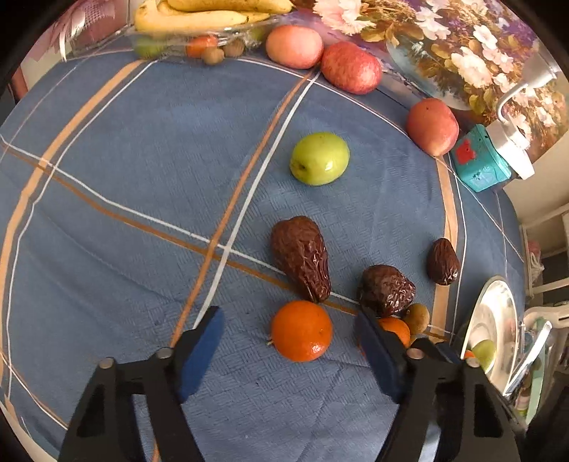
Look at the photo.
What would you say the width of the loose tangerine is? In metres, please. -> 0.04 meters
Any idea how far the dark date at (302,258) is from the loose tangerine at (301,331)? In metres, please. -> 0.04 meters
